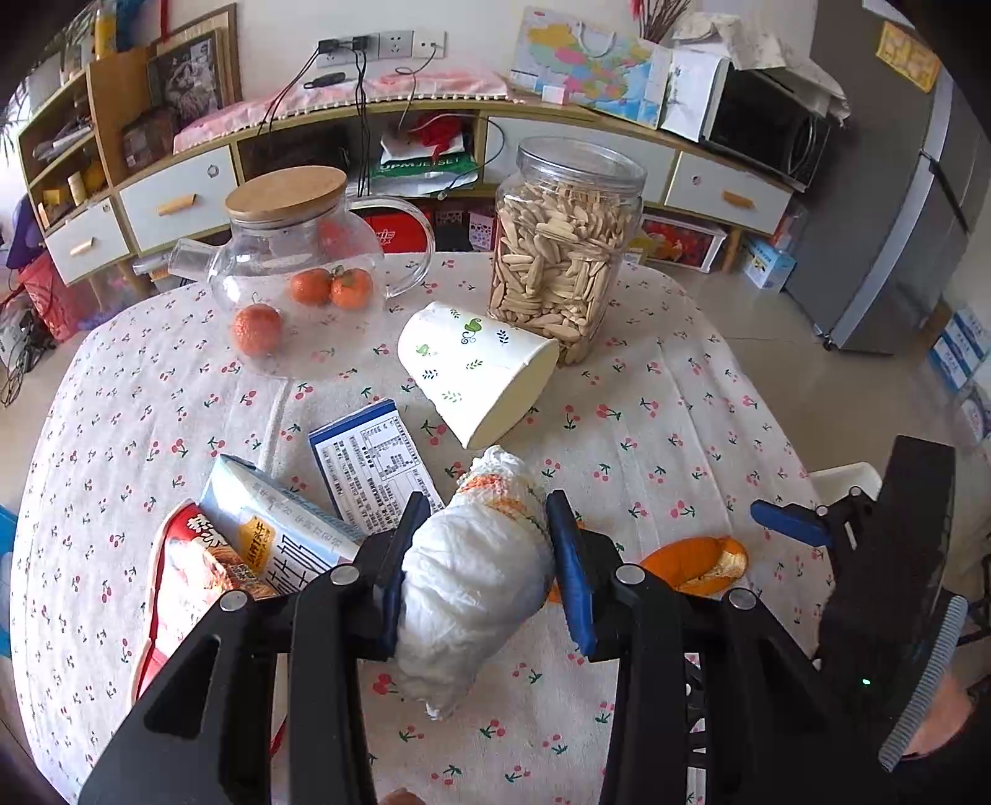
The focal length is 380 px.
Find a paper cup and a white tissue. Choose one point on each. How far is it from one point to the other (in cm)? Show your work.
Paper cup: at (483, 370), depth ~ 20.9 cm
White tissue: at (480, 563), depth ~ 8.1 cm
Offset in the image plane ~ 5.6 cm
Depth offset = 20.9 - 8.1 = 12.8 cm
Distance = sqrt(offset in the image plane**2 + depth offset**2) = sqrt(5.6**2 + 12.8**2) = 14.0 cm
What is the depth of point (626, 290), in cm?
35.4
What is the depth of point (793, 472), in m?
0.251
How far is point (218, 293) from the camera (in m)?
0.205
